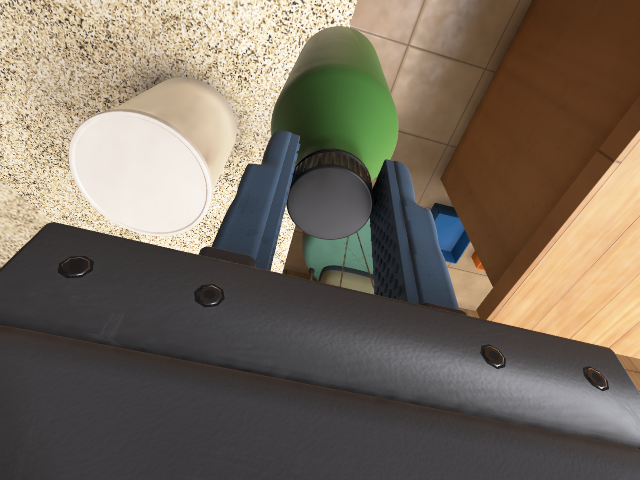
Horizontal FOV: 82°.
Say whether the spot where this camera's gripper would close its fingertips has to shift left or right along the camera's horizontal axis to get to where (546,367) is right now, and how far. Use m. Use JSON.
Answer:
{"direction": "right", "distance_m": 0.035}

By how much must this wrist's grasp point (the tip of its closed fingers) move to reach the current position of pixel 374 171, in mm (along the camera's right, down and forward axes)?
(21, -6, 37)

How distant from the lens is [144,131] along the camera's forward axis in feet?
1.49

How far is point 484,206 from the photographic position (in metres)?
1.29

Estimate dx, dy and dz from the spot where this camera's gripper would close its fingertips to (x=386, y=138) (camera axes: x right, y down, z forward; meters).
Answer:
(0.026, -0.021, 0.033)

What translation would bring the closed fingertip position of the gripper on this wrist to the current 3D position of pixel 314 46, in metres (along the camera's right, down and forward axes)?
(-0.010, -0.096, 0.090)

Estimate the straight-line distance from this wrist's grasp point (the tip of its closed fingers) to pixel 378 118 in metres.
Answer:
0.04

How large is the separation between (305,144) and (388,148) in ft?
0.16

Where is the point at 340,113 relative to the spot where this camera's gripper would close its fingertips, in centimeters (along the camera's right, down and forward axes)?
(0.3, -2.8, 1.6)

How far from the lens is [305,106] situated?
0.17m

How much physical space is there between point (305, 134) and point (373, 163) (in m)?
0.04

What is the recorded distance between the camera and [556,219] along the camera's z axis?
87.9 centimetres

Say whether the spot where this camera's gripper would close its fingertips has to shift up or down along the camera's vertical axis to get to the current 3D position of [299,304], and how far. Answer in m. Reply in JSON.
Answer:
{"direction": "down", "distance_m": 0.040}

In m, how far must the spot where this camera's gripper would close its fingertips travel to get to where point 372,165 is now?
0.03

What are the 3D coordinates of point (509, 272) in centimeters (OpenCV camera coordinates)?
(51.3, 8.8, 100.3)

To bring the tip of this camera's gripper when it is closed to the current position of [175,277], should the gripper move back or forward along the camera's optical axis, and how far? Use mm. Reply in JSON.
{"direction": "back", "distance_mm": 89}

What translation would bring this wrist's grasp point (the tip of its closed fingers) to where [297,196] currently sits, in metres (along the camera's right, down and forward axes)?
(-0.015, 0.012, -0.009)

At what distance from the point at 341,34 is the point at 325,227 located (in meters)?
0.18

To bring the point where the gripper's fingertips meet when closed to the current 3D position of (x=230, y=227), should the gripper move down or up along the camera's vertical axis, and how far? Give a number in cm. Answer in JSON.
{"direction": "down", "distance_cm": 2.6}

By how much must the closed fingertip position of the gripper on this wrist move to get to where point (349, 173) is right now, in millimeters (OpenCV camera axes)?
(4, 5, -16)
